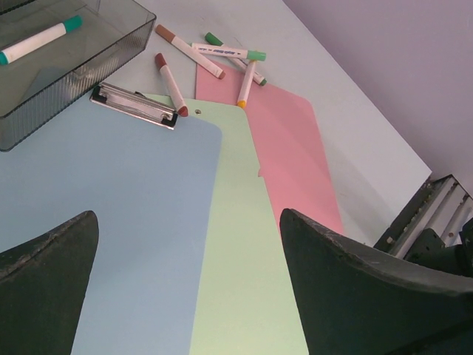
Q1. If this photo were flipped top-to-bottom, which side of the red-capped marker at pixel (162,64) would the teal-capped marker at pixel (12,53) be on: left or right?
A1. Left

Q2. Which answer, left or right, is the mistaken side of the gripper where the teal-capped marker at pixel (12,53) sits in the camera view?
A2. Right

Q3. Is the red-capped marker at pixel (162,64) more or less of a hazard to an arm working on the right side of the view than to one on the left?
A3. Less

